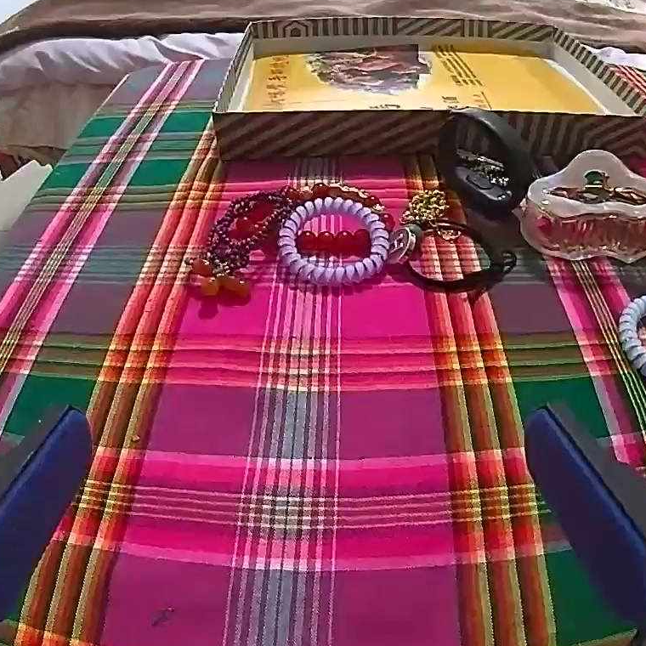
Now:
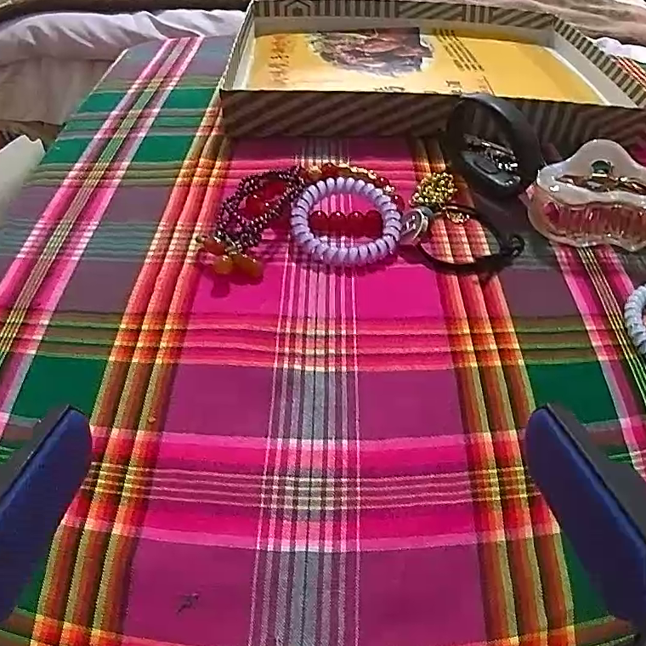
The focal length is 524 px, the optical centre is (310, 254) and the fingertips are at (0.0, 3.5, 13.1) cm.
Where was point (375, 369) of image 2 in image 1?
[358, 388]
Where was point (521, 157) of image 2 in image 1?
[513, 171]
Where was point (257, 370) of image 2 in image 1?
[241, 390]
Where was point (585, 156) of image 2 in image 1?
[578, 168]
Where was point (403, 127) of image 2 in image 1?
[397, 144]
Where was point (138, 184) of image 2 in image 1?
[134, 207]
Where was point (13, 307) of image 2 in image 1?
[9, 328]
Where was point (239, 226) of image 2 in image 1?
[228, 247]
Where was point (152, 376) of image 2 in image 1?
[138, 395]
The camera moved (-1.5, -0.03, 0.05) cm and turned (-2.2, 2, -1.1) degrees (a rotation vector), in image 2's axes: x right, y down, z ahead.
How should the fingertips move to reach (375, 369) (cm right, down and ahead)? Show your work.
In image 1: (358, 388)
Lens distortion: small
Corrected for the turn = (358, 388) rotated by (2.2, -2, 1.1) degrees = (337, 367)
Disparity in x = 337 - 375 = -38 px
Pixels from centre = 337 - 310 = 27 px
Depth = (focal length * move right - pixels from centre * move ahead) / disparity = (524 * (-1.5) - 27 * 0.05) / (-38) = (-786 - 1.35) / (-38) = -787.35 / (-38) = 20.7 cm
Right of the camera = (x - centre x) * depth / focal length = (375 - 310) * 20.7 / 524 = 2.6 cm
Down from the camera = (y - centre y) * depth / focal length = (369 - 254) * 20.7 / 524 = 4.5 cm
Offset = (right, down, depth) - fingertips = (2.6, 4.5, 20.7) - (0.0, 3.5, 13.1) = (2.6, 1.0, 7.6) cm
Between the fingers? no
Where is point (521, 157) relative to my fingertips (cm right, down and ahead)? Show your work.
In image 1: (513, 171)
Lens distortion: too large to triangulate
Depth: about 26.3 cm
Right of the camera: about 11.4 cm
Down from the camera: about -5.2 cm
Offset = (right, down, depth) - fingertips = (11.4, -5.2, 26.3) - (0.0, 3.5, 13.1) = (11.4, -8.7, 13.2) cm
Between the fingers? no
